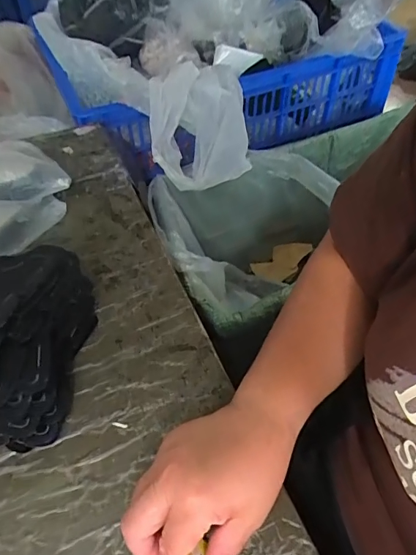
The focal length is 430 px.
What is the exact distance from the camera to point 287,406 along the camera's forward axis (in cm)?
31.5

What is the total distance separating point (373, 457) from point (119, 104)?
0.595 m

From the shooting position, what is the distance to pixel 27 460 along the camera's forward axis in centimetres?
35.6

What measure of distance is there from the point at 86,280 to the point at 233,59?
1.842ft

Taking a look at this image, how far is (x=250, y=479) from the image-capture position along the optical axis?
0.284 meters

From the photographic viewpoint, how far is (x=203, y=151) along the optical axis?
2.125 ft

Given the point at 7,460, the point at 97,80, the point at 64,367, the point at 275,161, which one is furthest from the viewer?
the point at 275,161

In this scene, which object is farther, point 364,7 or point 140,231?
point 364,7

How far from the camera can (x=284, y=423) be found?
30.9 cm

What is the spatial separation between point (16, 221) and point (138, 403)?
0.266 metres

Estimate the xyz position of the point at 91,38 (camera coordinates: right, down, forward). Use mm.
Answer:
(-186, -383, 689)

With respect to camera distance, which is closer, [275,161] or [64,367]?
[64,367]

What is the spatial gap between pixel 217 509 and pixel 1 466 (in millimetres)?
199

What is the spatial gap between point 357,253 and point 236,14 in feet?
2.225

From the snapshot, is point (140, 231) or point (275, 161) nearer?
point (140, 231)

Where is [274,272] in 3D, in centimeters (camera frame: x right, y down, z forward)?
(15.5, -1.3, 100.9)

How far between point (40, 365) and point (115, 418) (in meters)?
0.078

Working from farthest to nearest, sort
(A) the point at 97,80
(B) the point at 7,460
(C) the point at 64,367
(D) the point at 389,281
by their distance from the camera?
(A) the point at 97,80, (C) the point at 64,367, (B) the point at 7,460, (D) the point at 389,281

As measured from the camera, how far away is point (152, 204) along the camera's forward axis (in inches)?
27.99

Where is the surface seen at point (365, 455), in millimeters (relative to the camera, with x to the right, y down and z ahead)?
(123, 139, 337)

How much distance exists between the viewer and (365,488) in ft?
1.085

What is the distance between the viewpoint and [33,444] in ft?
1.168

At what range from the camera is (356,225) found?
0.349m
